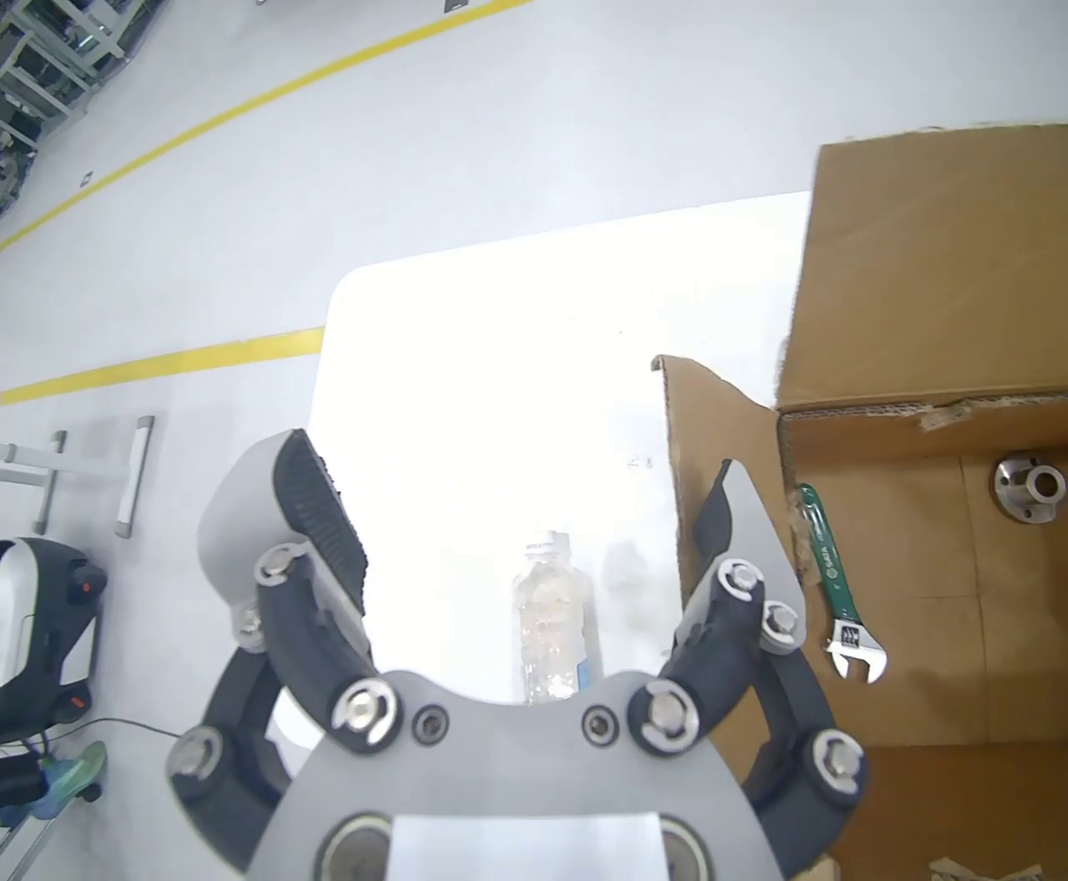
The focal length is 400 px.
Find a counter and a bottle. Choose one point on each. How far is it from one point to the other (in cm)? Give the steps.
Counter: at (501, 351), depth ≈ 45.6 cm
Bottle: at (551, 618), depth ≈ 37.1 cm
Offset across the image ≈ 27.4 cm
Depth offset = 45.6 − 37.1 = 8.5 cm
Total distance = √(offset across the image² + depth offset²) = √(27.4² + 8.5²) = 28.7 cm
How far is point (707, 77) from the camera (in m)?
1.187
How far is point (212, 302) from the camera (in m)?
1.600
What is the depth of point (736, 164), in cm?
109.2
